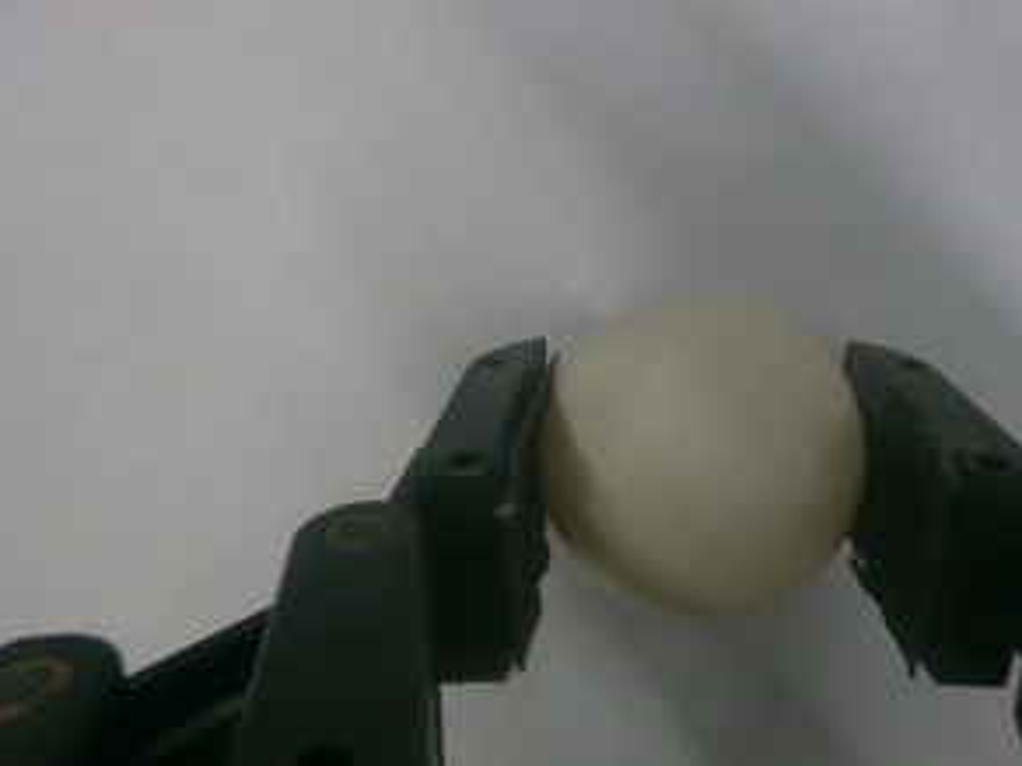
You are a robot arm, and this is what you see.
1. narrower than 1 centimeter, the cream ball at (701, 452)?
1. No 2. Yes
1
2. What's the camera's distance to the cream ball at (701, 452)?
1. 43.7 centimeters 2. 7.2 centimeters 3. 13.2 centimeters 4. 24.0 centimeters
2
